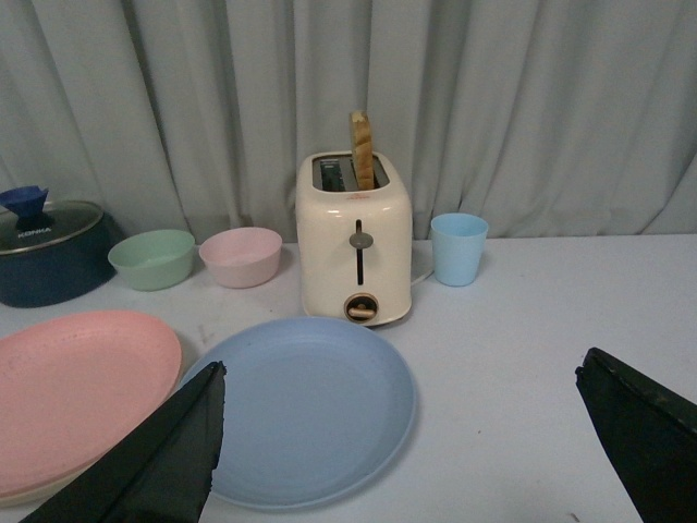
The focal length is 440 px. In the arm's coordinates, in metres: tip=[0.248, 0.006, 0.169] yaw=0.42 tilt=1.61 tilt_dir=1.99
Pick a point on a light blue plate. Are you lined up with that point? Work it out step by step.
Light blue plate: pixel (310, 404)
Where the gripper would land if lowered vertically: below the image
Gap right in the image ≈ -0.054 m
Gap up in the image ≈ 0.242 m
Image right, in the arm's axes = (cos(yaw), sin(yaw)) = (cos(0.42), sin(0.42)) = (0.913, 0.408)
Image up, in the arm's axes = (-sin(yaw), cos(yaw)) = (-0.408, 0.913)
Move = gap right · image right + gap up · image up = -0.054 · (0.913, 0.408) + 0.242 · (-0.408, 0.913) = (-0.148, 0.199) m
New position = tip + move = (0.248, 0.006) + (-0.148, 0.199) = (0.100, 0.205) m
Length of the move = √((-0.148)² + 0.199²) = 0.248 m
Lined up (within 0.02 m)? 0.248 ≥ 0.02, so no
